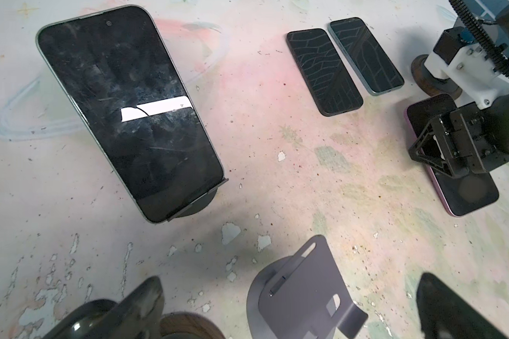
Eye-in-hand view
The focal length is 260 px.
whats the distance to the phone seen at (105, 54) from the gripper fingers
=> 0.185 meters.
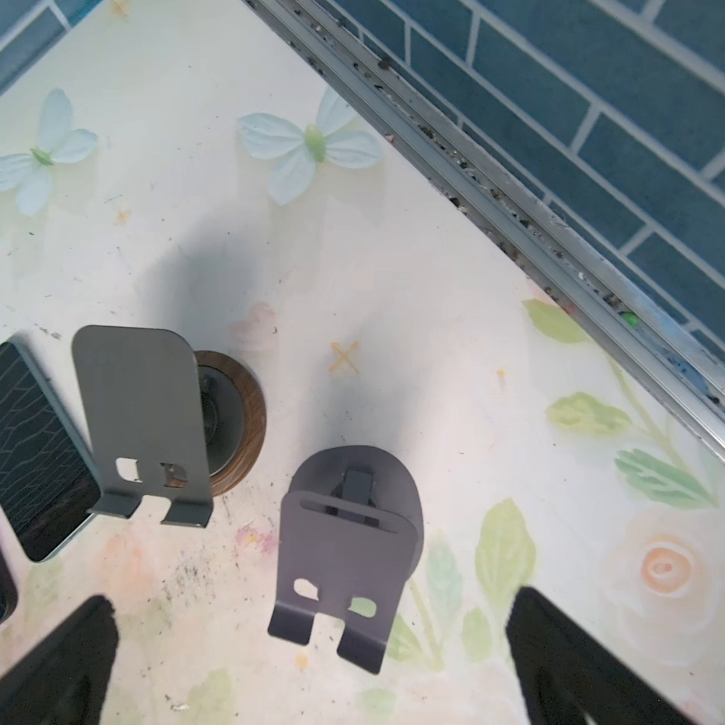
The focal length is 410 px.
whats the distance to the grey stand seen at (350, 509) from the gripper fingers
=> 0.087 meters.
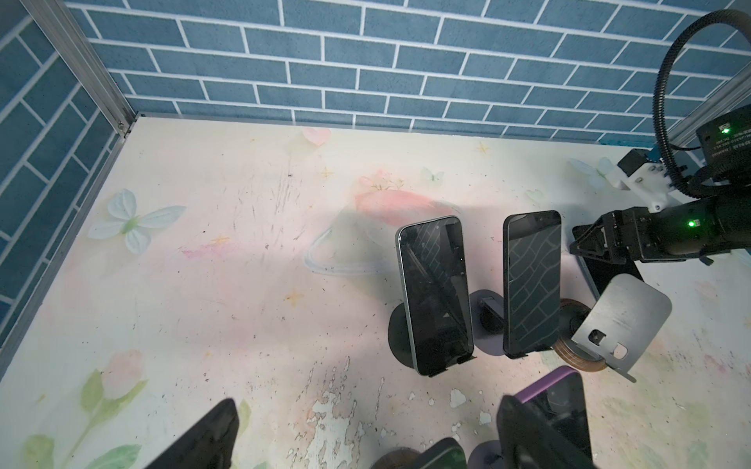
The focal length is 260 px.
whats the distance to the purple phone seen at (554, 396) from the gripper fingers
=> 0.162 meters.
